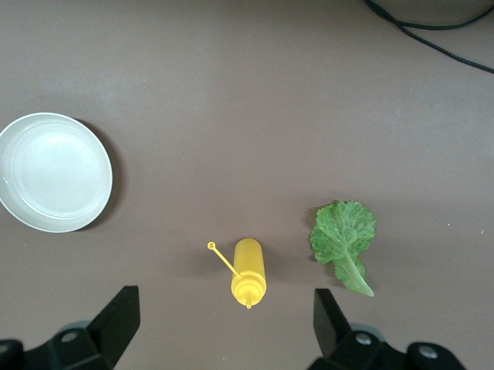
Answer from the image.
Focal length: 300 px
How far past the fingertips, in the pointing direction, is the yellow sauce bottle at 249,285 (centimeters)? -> Around 21.3 centimeters to go.
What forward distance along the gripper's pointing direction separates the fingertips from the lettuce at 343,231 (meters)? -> About 0.343 meters, forward only.
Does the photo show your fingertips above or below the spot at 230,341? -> The fingertips appear above the spot at 230,341 in the photo.
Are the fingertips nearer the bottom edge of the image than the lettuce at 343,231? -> Yes.
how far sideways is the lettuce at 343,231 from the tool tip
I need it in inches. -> It comes to 7.0 inches to the right.
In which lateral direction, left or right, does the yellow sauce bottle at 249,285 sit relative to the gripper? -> That's right.
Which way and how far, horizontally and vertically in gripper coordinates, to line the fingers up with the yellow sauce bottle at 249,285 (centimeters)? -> The gripper should go 1.4 centimeters to the right and 9.4 centimeters down.
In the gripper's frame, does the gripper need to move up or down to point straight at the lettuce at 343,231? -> To aim directly at the lettuce at 343,231, the end effector must shift, in its own frame, down.
